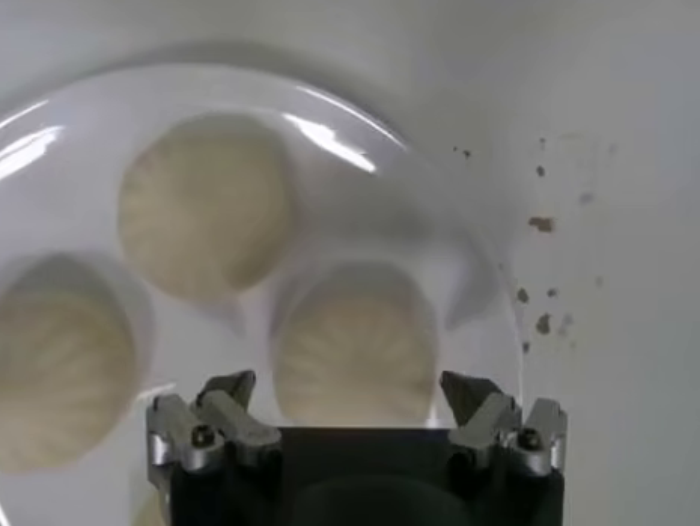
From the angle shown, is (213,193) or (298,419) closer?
(213,193)

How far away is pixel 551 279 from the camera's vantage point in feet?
0.886

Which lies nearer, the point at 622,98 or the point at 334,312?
the point at 334,312

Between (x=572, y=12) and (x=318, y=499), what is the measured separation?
276mm

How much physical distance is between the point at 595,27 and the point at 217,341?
261 mm

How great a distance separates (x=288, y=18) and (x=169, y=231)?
0.122 m

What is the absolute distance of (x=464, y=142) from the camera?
10.31 inches

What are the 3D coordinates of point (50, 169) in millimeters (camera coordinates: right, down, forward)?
(-137, -43, 217)

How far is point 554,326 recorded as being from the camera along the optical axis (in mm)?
270

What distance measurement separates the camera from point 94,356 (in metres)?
0.225

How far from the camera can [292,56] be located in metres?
0.246

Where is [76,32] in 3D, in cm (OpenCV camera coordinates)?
(-13.2, -11.1, 22.9)

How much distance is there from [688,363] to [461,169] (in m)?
0.169

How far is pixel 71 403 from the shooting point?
0.223 meters

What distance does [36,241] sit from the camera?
8.63 inches

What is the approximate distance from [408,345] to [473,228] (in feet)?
0.229

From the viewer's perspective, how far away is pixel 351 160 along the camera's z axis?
9.49 inches

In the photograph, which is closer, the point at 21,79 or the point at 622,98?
the point at 21,79

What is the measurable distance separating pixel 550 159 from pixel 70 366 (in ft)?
0.867

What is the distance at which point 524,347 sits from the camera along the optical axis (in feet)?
0.876

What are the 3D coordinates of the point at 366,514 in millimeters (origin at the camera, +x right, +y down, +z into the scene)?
(4, 62, 120)
